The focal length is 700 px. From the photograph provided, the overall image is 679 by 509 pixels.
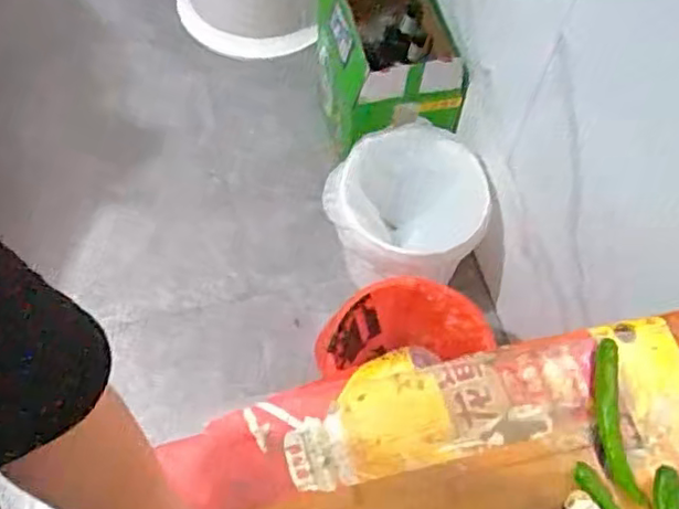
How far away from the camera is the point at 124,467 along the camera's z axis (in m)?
0.46

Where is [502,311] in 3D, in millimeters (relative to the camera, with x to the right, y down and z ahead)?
(292, 103, 1255)

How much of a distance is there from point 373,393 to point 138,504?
248mm

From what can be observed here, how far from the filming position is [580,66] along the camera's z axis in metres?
1.06

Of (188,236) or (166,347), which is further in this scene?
(188,236)

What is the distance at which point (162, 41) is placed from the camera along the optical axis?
1748 mm

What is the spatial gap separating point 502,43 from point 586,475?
0.80 m

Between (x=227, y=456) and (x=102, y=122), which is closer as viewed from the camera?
(x=227, y=456)

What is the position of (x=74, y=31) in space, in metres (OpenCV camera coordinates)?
(-0.597, -0.502, 1.588)

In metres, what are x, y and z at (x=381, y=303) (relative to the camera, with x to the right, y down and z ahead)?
(0.069, 0.079, 1.148)

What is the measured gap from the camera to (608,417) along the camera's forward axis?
61.9 cm

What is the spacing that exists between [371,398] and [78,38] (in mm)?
1287

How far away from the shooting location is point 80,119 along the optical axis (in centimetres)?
159.0

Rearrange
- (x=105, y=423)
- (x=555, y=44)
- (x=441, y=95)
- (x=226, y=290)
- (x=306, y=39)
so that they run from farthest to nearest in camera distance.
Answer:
(x=306, y=39)
(x=226, y=290)
(x=441, y=95)
(x=555, y=44)
(x=105, y=423)

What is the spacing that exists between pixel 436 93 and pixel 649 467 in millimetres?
821

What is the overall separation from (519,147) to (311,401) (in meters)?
0.74

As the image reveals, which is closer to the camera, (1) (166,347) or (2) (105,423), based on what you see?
(2) (105,423)

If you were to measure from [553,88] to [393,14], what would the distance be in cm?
42.4

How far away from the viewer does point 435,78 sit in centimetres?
124.6

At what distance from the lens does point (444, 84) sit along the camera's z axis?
1.25 m

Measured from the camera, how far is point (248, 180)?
156.5 cm

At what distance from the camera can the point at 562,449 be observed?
59.4cm

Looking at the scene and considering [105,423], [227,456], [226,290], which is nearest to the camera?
[105,423]
